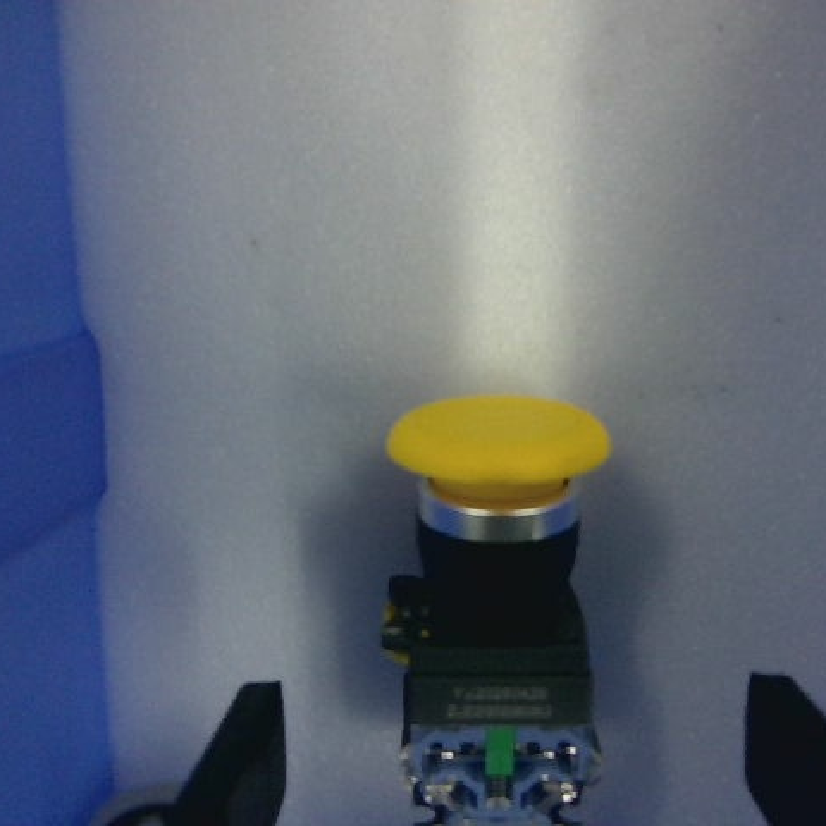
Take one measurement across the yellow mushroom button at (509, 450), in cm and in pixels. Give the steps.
True size: about 4.3 cm
Edge pixels: (388, 450), (608, 450)
Size in the image = 608 - 388 = 220 px
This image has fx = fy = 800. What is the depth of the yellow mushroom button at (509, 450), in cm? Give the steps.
Depth = focal length * true size / size in the image = 800 * 4.3 / 220 = 15.6 cm
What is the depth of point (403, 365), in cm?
16.4
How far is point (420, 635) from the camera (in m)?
0.145
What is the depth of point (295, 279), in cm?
16.0
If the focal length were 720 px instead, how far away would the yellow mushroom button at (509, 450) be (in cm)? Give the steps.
Depth = focal length * true size / size in the image = 720 * 4.3 / 220 = 14.1 cm
